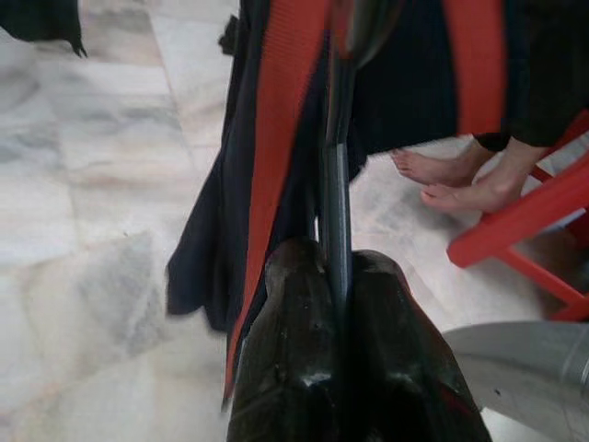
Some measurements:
Can you tell how far the red chair leg at [525, 216] is from the camera?
A) 113.0 cm
B) 79.3 cm

B

Between the point at [58, 284] and the point at [396, 307], what's closest to the camera?
A) the point at [58, 284]
B) the point at [396, 307]

B

farther from camera: the point at [173, 80] than the point at [76, 297]?
A) No
B) Yes

B

So how far away from us is the point at [143, 146] in this picture?
A) 44.1 cm
B) 91.8 cm

B

Give the depth of the point at [178, 167] relative to the camera.
A) 176.7 cm
B) 47.2 cm
C) 91.4 cm

C

What's the distance to the point at [405, 259] from the camera position?
A) 20.1 cm
B) 43.3 cm
C) 93.3 cm

C

The point at [143, 146] is how far from the red chair leg at [525, 216]?
A) 177.9 cm
B) 89.4 cm
C) 126.1 cm
D) 63.3 cm

B

